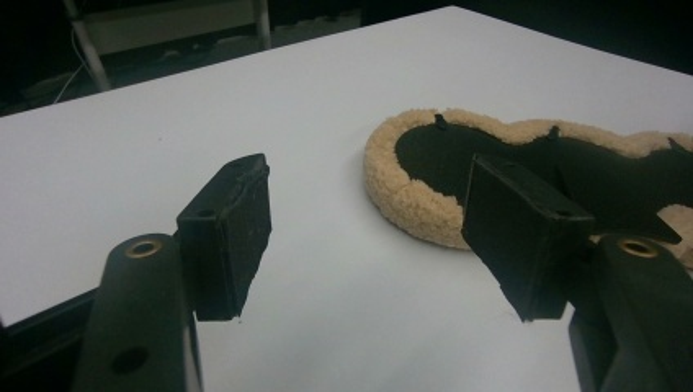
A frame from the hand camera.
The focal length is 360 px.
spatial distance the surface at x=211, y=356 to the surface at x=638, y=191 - 27.0 cm.
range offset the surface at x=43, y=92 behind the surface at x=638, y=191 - 138.1 cm.
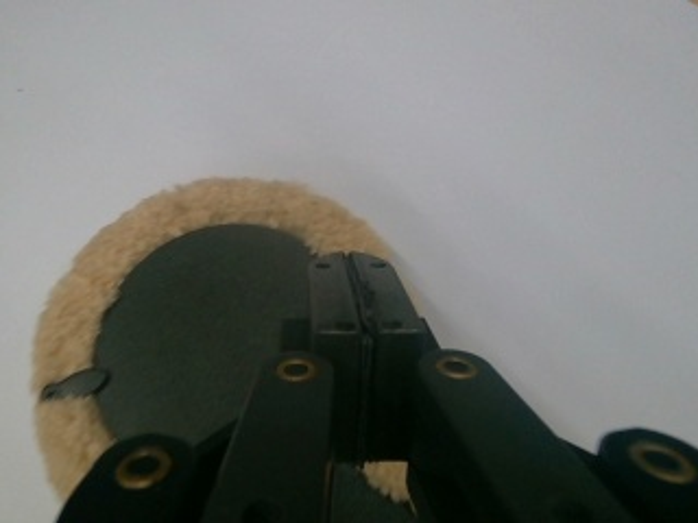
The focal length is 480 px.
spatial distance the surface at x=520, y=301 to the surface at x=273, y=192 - 10.7 cm.
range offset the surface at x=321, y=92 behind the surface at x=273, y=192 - 5.2 cm.
